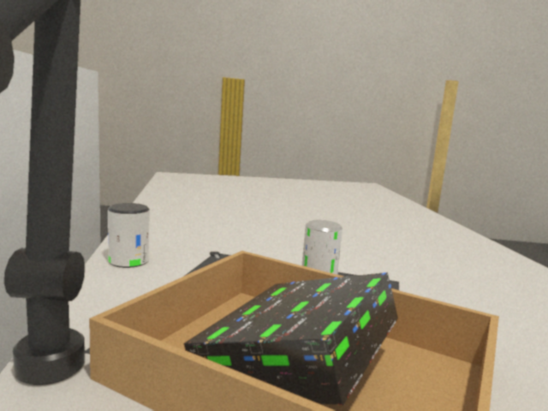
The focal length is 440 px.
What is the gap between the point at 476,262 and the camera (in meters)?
1.002

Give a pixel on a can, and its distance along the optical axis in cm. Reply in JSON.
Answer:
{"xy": [322, 246], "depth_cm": 74.0}

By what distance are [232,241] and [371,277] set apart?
0.534 m

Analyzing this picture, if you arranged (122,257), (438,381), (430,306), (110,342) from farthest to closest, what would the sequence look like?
(122,257) > (430,306) > (438,381) > (110,342)

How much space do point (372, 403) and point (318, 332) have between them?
14.6cm

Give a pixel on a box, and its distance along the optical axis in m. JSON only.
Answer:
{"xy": [305, 335], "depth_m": 0.405}

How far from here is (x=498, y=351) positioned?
61.4cm

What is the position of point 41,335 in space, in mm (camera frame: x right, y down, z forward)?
(-252, 141, 485)

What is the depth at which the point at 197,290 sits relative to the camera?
0.634 m

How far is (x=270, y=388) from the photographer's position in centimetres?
38.4

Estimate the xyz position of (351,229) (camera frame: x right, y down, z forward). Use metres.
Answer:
(0.218, 0.066, 1.216)

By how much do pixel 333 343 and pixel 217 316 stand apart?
30.4 centimetres

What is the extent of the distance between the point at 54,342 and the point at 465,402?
468 millimetres

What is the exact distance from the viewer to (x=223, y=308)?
684 millimetres

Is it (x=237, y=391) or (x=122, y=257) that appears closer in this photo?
(x=237, y=391)

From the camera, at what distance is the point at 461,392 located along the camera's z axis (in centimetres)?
51.0

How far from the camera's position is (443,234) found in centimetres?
123.2

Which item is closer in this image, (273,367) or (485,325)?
(273,367)

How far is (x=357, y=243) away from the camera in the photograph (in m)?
1.083
